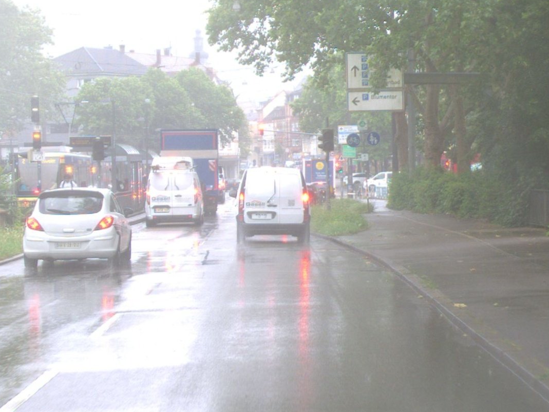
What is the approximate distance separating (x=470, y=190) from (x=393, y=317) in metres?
6.20

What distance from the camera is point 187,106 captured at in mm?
78184

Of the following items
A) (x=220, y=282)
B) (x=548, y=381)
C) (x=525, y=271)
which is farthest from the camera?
(x=220, y=282)

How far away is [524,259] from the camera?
984 inches

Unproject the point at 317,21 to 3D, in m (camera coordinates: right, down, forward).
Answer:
(1.14, -4.85, 46.70)

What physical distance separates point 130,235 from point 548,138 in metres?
16.5

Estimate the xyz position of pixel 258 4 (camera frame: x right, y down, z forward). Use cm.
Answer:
(-70, -869, 7664)

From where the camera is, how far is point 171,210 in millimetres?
61881

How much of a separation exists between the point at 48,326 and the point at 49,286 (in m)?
0.69

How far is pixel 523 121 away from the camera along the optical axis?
4445 centimetres

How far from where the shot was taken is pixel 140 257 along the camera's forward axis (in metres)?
33.4

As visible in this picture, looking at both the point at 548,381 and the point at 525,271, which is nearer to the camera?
the point at 548,381

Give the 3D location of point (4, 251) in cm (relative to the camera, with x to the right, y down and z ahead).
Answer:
(-508, 86, 3333)

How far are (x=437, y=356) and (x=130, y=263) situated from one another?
27145 millimetres

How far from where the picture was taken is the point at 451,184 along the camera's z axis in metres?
64.8

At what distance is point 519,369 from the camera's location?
14.1m

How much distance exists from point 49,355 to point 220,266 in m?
47.7

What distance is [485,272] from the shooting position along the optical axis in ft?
87.4

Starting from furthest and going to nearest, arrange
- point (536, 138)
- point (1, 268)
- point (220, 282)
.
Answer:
1. point (220, 282)
2. point (536, 138)
3. point (1, 268)

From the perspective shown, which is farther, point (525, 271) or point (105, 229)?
point (105, 229)

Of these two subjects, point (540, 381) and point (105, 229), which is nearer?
point (540, 381)

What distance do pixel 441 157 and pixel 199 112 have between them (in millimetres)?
11394

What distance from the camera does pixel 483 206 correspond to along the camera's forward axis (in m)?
53.3
